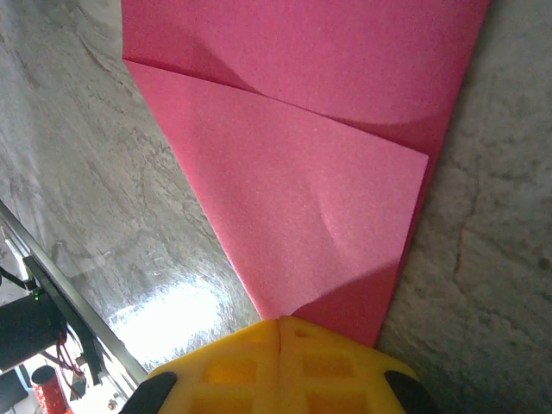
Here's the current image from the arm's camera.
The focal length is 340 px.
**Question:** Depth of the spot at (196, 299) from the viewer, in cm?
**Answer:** 12.9 cm

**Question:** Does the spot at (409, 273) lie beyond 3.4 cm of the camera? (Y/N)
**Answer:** Y

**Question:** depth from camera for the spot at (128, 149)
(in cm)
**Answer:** 13.0 cm

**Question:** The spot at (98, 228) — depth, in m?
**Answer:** 0.188 m

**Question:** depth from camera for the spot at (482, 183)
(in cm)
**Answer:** 5.0 cm

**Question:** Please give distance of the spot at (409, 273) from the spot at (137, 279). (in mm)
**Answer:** 144 mm

